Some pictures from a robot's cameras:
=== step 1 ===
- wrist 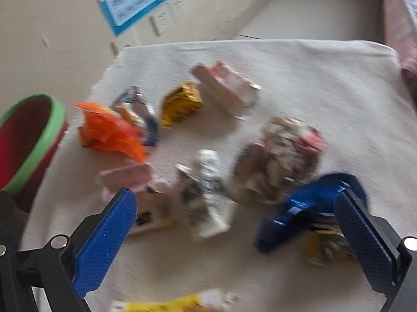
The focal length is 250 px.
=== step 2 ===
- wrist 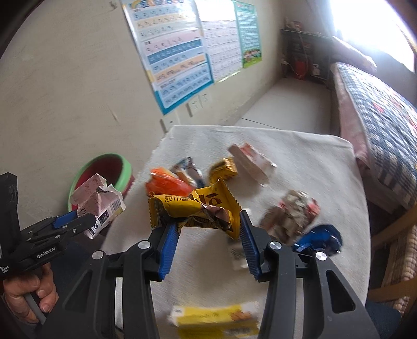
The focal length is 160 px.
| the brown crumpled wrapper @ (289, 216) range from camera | 20.1 centimeters. |
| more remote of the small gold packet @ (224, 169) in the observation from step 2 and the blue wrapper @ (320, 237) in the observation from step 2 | The small gold packet. |
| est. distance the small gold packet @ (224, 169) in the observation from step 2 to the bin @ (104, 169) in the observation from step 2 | 40.9 centimeters. |
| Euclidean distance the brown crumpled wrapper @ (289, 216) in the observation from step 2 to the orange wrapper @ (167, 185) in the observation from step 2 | 20.3 centimeters. |
